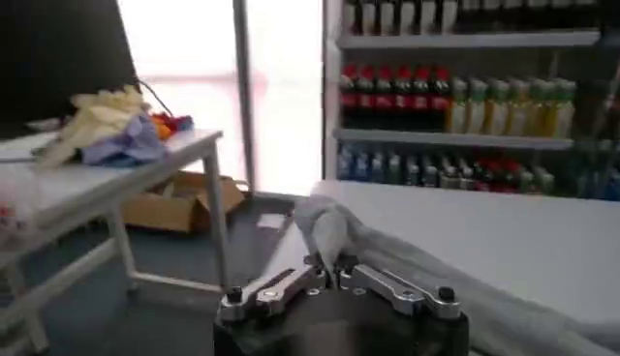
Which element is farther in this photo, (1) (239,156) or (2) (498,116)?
(1) (239,156)

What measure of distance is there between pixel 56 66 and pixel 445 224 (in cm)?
100.8

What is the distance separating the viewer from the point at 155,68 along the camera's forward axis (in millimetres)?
2109

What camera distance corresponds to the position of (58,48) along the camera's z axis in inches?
33.08

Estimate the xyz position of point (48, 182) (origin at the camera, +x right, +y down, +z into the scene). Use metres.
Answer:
(-0.526, 0.001, 0.635)

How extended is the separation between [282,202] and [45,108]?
5.066 feet

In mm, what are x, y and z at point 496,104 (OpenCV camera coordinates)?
(694, -289, 1190)

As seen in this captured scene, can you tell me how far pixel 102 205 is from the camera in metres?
0.644

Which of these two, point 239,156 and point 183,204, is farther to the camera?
point 239,156

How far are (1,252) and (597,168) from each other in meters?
1.581

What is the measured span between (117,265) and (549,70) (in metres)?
2.225

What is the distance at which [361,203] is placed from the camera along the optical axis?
0.534 meters

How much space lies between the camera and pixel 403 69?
1311 millimetres

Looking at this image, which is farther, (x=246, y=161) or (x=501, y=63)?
(x=246, y=161)

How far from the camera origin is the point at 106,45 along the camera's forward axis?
97.4cm

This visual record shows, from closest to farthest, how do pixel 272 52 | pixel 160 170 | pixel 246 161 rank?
pixel 160 170, pixel 272 52, pixel 246 161

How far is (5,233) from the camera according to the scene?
473 mm

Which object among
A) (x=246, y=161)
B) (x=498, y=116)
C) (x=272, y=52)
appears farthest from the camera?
(x=246, y=161)

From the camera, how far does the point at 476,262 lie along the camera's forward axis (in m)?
0.382

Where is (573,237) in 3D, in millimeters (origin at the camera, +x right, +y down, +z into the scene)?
(354, 75, 429)

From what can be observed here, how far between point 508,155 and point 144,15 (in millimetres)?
2210

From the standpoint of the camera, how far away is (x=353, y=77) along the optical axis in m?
1.306

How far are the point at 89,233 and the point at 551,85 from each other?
8.016 ft
